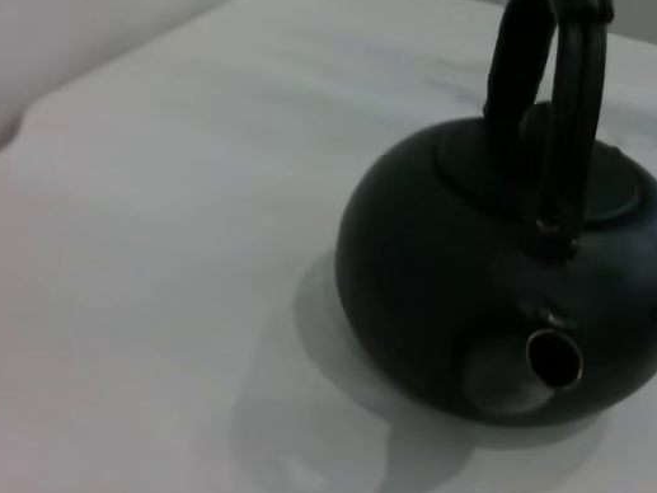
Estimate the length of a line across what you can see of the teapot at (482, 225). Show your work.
True size ~ 12.0 cm
Edges: (334, 273), (649, 172)
Size in pixels = sqrt((649 - 334)**2 + (273 - 172)**2) = 331 px
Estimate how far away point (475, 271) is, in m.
0.246
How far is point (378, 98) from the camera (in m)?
0.509
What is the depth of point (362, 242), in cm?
27.8
